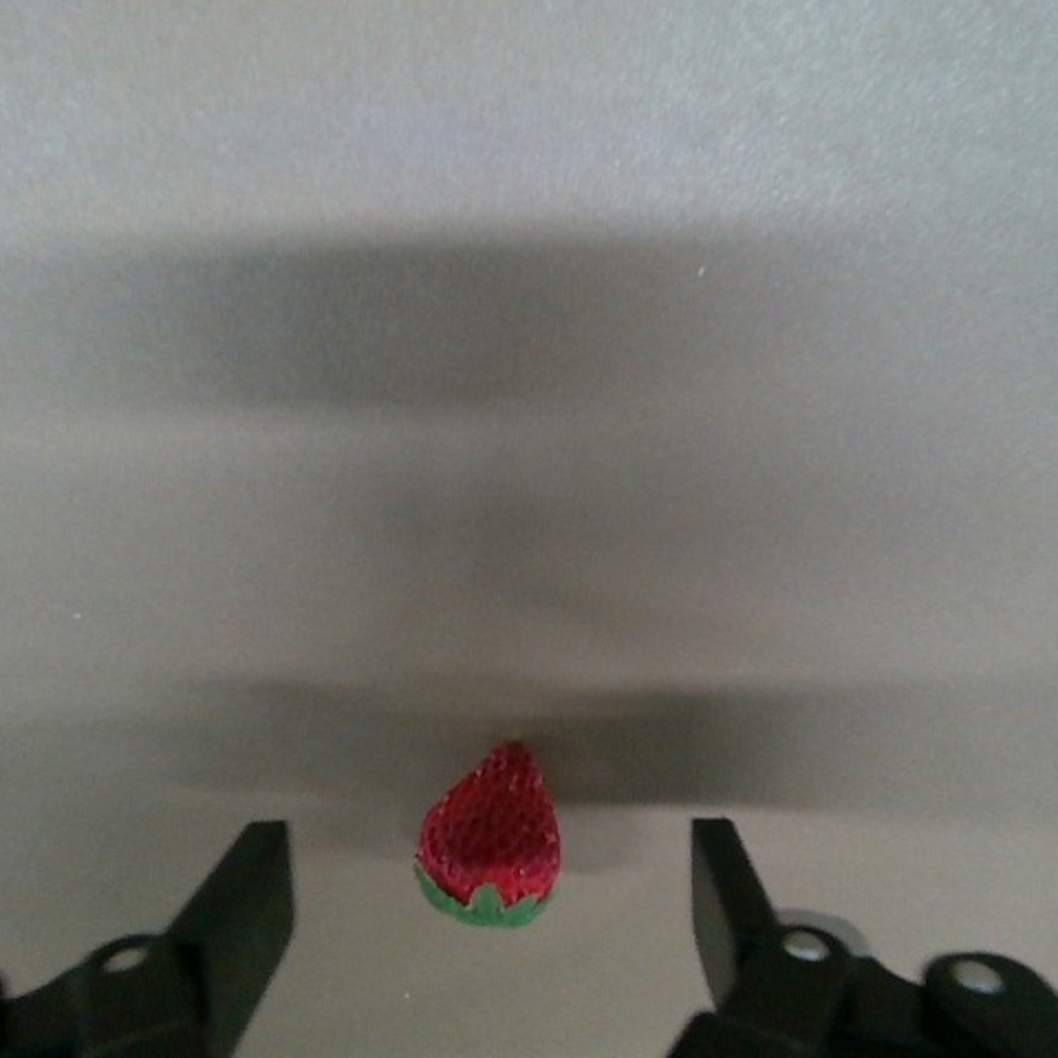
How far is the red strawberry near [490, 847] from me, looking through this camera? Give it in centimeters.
I'd estimate 17.3 cm.
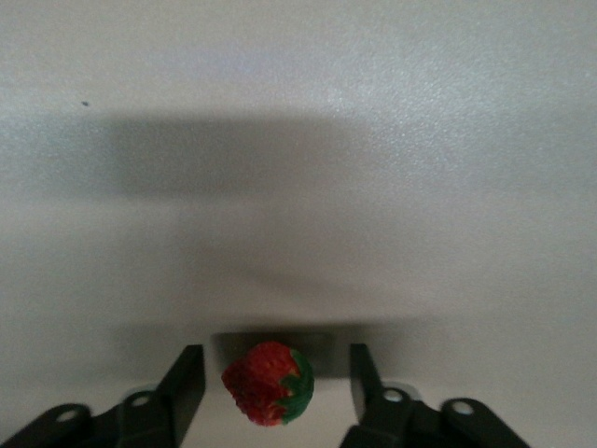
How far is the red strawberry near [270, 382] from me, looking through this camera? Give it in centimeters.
I'd estimate 13.5 cm.
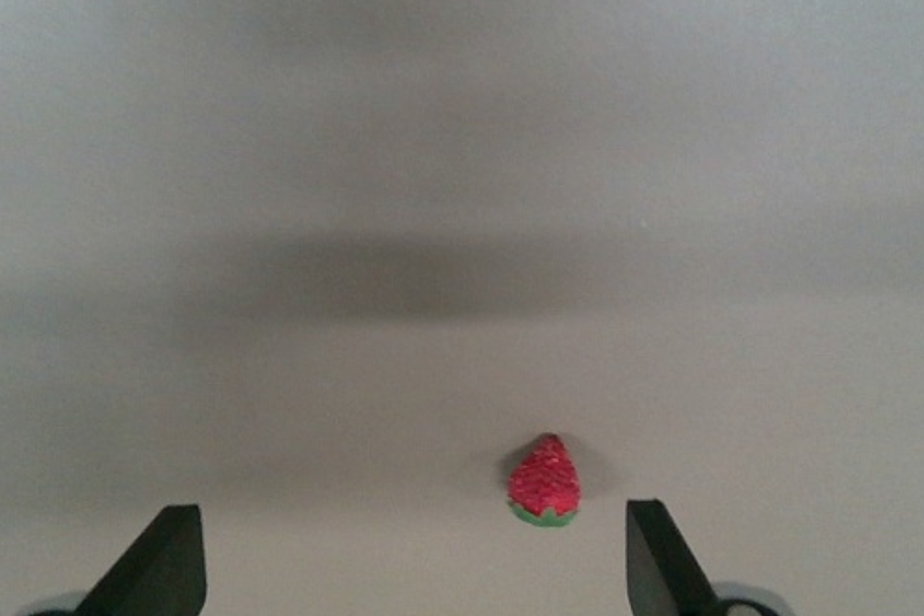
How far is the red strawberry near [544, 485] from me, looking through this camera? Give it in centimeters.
I'd estimate 30.0 cm.
